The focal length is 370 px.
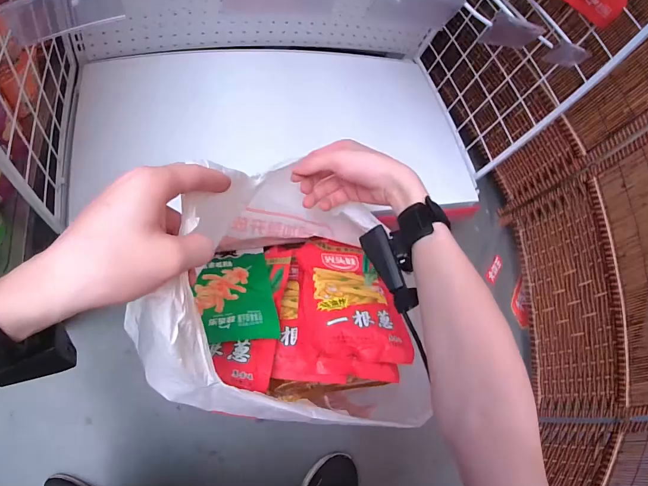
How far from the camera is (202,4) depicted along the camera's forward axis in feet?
1.547

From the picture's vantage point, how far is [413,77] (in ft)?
2.310

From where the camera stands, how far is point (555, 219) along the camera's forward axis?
709mm

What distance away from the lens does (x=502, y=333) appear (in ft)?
0.773

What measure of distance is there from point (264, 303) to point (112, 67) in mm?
490

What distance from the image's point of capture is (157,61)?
541 mm

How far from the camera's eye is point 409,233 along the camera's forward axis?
1.102 feet

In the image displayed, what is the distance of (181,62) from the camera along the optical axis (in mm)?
555

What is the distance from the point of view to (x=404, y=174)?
1.164 ft

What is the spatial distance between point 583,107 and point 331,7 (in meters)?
0.545

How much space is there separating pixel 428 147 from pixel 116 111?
563mm

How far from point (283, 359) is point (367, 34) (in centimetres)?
63.1

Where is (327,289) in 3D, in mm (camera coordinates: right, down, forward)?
(5, 60, 473)

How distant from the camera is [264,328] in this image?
0.403m

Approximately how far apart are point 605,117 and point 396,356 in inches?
24.59

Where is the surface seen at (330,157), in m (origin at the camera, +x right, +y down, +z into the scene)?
(0.008, -0.090, 0.380)

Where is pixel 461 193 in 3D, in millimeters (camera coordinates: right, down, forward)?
(257, -89, 644)
